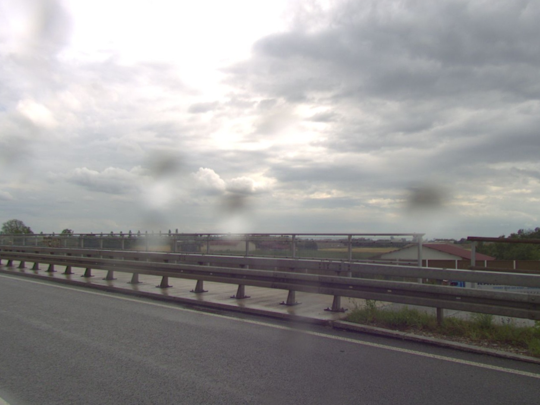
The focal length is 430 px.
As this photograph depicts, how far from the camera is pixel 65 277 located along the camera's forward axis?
1346 centimetres

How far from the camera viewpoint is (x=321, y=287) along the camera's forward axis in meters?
7.14

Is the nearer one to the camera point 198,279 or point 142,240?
point 198,279

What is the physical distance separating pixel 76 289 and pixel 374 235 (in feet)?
25.4

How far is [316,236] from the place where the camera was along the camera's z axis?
11533 mm

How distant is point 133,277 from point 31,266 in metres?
9.50

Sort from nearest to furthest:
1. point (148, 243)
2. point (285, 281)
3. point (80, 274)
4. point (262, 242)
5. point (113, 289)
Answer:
point (285, 281) → point (113, 289) → point (262, 242) → point (80, 274) → point (148, 243)

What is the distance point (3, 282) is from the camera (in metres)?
13.0

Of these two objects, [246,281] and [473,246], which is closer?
[246,281]

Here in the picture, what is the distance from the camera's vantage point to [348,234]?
10812mm

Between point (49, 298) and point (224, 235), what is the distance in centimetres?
555

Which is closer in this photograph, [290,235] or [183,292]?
[183,292]

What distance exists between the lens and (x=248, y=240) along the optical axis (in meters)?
13.1

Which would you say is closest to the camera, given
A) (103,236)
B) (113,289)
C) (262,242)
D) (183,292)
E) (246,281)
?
(246,281)

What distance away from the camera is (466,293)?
18.7ft

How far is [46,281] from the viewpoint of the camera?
512 inches

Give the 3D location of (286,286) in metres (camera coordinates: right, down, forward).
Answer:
(0.30, 1.45, 7.61)

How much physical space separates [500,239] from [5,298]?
10.8 meters

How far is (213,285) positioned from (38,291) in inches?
176

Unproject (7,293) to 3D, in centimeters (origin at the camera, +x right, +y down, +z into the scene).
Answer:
(-643, 217, 1040)

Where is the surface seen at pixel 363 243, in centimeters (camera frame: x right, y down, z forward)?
(230, 99, 1052)

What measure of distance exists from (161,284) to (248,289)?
2.12 metres

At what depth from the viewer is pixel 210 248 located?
14254 millimetres
